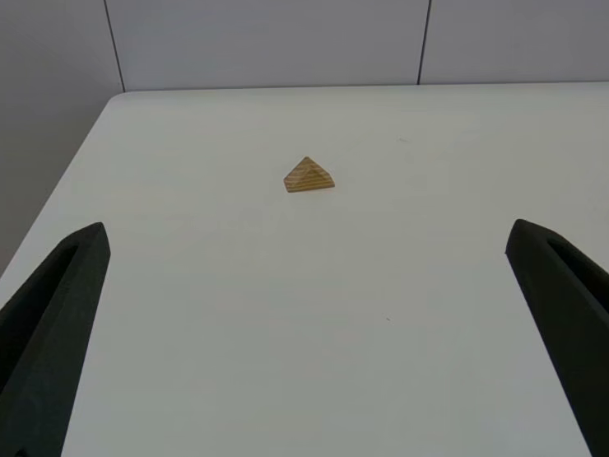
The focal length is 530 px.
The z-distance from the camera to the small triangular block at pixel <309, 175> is 0.531m.
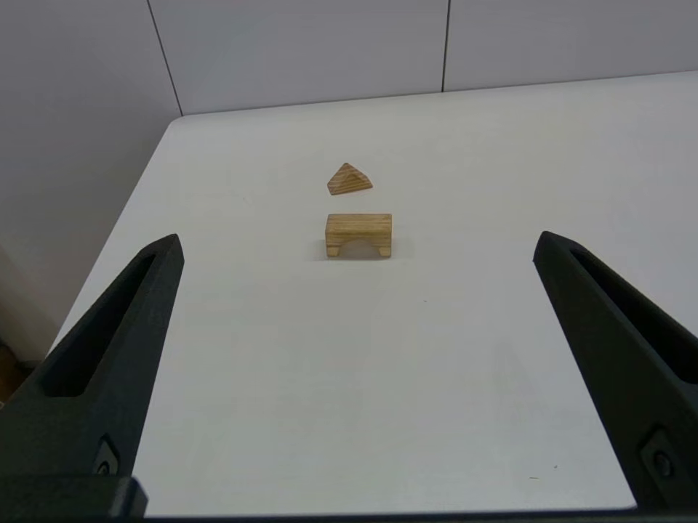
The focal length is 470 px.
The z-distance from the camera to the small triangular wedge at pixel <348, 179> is 0.524m.
